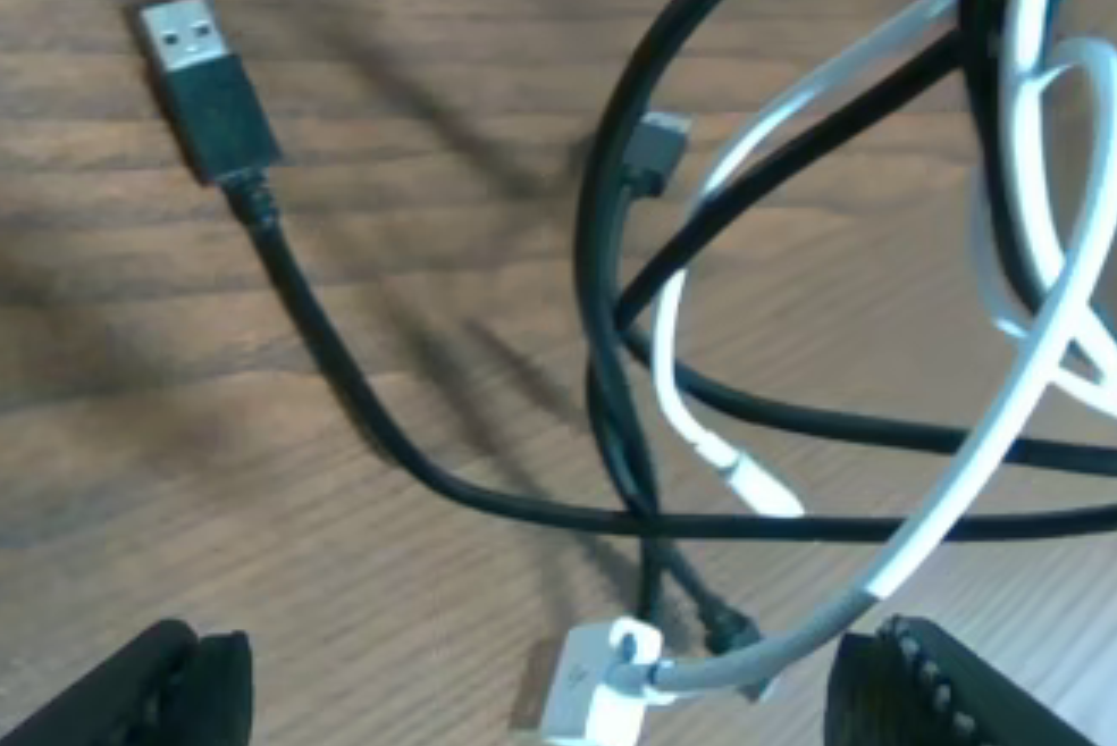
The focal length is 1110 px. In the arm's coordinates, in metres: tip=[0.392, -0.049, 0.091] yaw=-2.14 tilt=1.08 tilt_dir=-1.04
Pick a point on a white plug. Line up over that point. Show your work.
White plug: pixel (590, 713)
Going straight down, the gripper lands at: (104, 734)
Error right in the picture ≈ 0.084 m
Error up in the picture ≈ 0.008 m
Picture right, in the arm's axes = (cos(yaw), sin(yaw)) = (cos(-2.14), sin(-2.14)) = (-0.539, -0.842)
Picture up, in the arm's axes = (-sin(yaw), cos(yaw)) = (0.842, -0.539)
Move = error right × picture right + error up × picture up = 0.084 × (-0.539, -0.842) + 0.008 × (0.842, -0.539) = (-0.039, -0.075) m
Goal = tip + move = (0.392, -0.049) + (-0.039, -0.075) = (0.353, -0.124) m
Length of the move = √((-0.039)² + (-0.075)²) = 0.085 m
Lined up before moving (within 0.02 m)? 0.085 ≥ 0.02, so no
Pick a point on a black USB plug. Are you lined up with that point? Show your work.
Black USB plug: pixel (206, 90)
Going straight down, the gripper lands at: (104, 734)
Error right in the picture ≈ -0.006 m, after correcting for the viewing angle (in raw pixels, the point is right of the landing spot)
Error up in the picture ≈ 0.109 m
Picture right, in the arm's axes = (cos(yaw), sin(yaw)) = (cos(-2.14), sin(-2.14)) = (-0.539, -0.842)
Picture up, in the arm's axes = (-sin(yaw), cos(yaw)) = (0.842, -0.539)
Move = error right × picture right + error up × picture up = -0.006 × (-0.539, -0.842) + 0.109 × (0.842, -0.539) = (0.095, -0.054) m
Goal = tip + move = (0.392, -0.049) + (0.095, -0.054) = (0.487, -0.103) m
Length of the move = √(0.095² + (-0.054)²) = 0.109 m
Lined up (within 0.02 m)? 0.109 ≥ 0.02, so no
